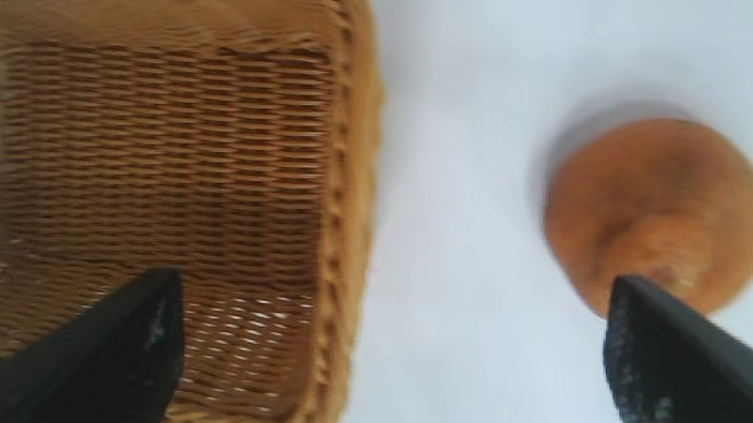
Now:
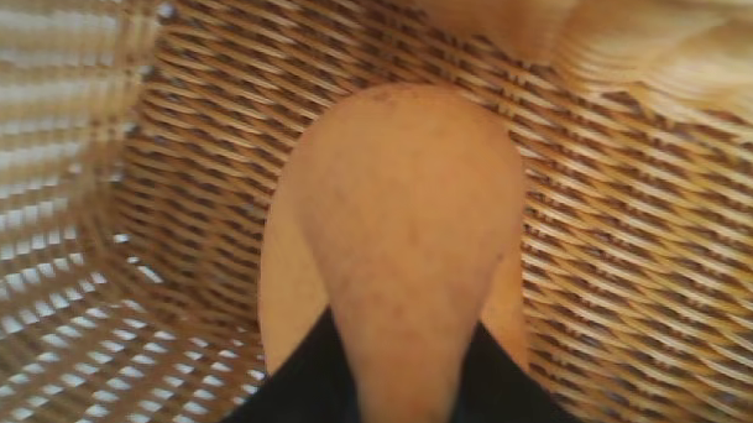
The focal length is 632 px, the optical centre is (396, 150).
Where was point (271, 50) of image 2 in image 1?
[56, 95]
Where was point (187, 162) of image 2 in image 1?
[34, 178]
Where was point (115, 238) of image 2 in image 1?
[11, 241]
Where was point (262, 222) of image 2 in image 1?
[80, 197]
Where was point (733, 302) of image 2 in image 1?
[321, 143]
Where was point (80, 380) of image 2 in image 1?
out of view
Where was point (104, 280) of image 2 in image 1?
[7, 264]
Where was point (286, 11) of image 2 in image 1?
[58, 72]
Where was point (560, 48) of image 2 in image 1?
[167, 34]
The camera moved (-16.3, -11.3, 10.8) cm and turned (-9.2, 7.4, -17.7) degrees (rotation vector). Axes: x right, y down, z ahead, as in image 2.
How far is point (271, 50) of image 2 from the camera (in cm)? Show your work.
Same point in image 1: (56, 95)
Lens distortion: small
With the camera's turn undone = (56, 95) rotated by (9.2, -7.4, 17.7) degrees = (-20, -146)
Shift in x = -20 − 271 = -291 px
Pixels from centre = -20 − 396 = -416 px
Depth = (focal length × move right − pixels from centre × move ahead) ÷ shift = (632 × (-16.3) − (-416) × 10.8) ÷ (-291) = (-10301.6 − (-4492.8)) ÷ (-291) = -5808.8 ÷ (-291) = 20.0 cm
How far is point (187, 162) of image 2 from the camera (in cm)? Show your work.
Same point in image 1: (34, 178)
Lens distortion: small
With the camera's turn undone = (34, 178) rotated by (9.2, -7.4, 17.7) degrees = (-66, -62)
Shift in x = -66 − 187 = -253 px
Pixels from centre = -66 − 396 = -462 px
Depth = (focal length × move right − pixels from centre × move ahead) ÷ shift = (632 × (-16.3) − (-462) × 10.8) ÷ (-253) = (-10301.6 − (-4989.6)) ÷ (-253) = -5312 ÷ (-253) = 21.0 cm
